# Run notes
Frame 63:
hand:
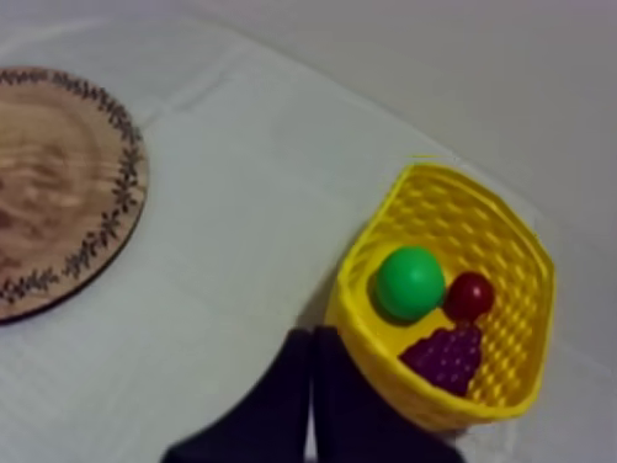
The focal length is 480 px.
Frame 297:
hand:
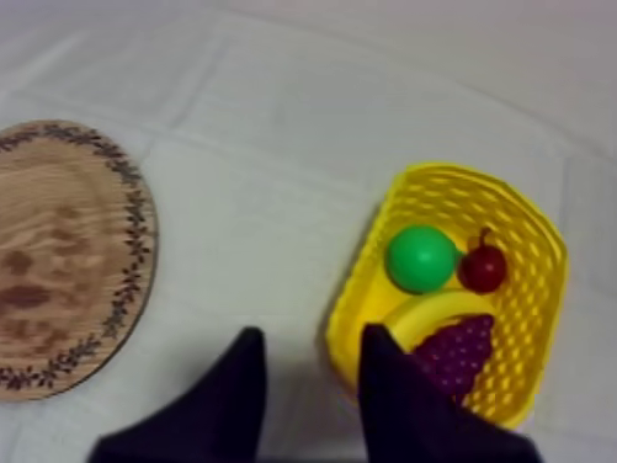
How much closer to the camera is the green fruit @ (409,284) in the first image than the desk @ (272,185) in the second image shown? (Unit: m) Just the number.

0.071

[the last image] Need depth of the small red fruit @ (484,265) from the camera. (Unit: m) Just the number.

0.441

